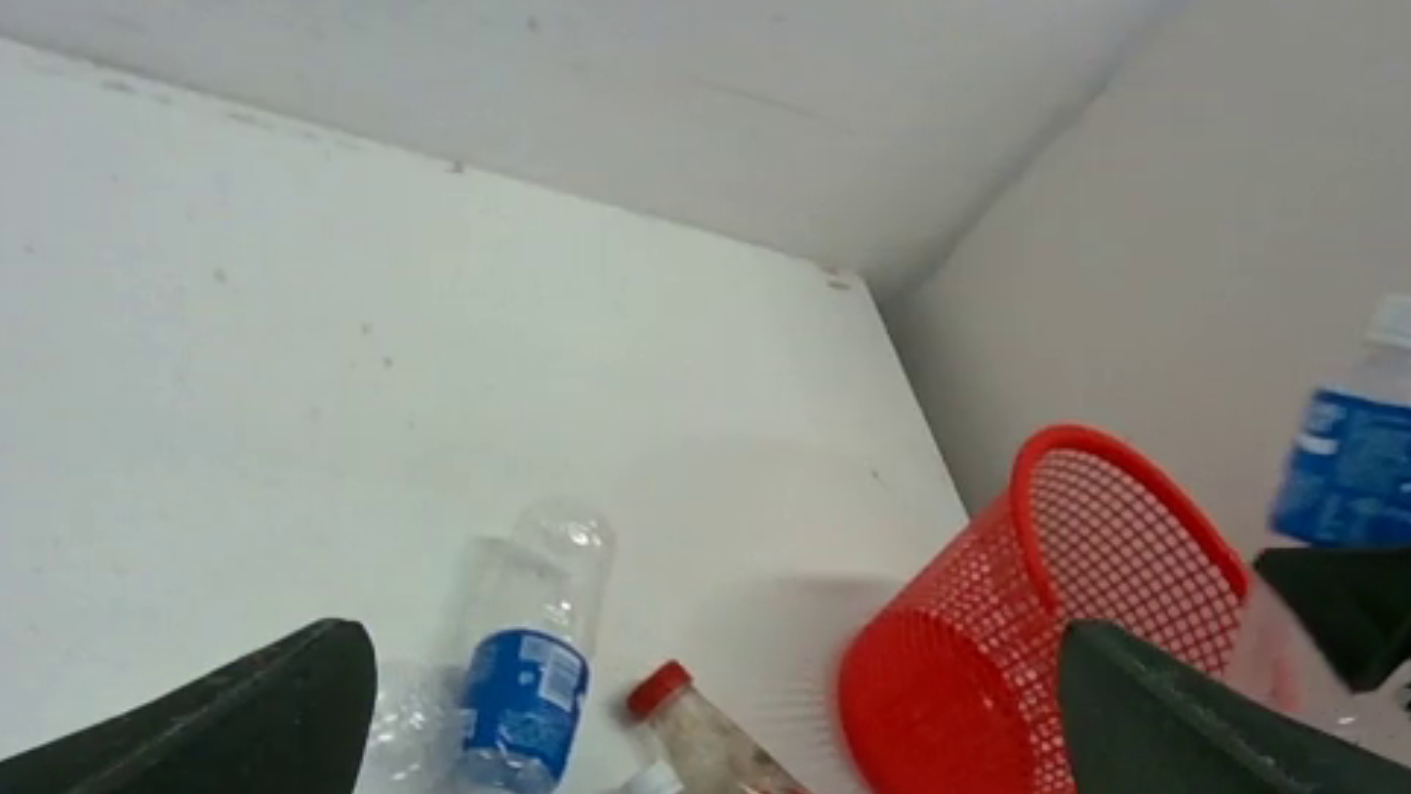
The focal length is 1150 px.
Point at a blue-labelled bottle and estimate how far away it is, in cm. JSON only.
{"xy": [531, 619], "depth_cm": 66.1}
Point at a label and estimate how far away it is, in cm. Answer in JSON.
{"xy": [1371, 464], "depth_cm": 48.6}
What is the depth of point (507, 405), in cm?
75.8
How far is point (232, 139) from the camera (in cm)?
73.4
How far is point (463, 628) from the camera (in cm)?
64.7
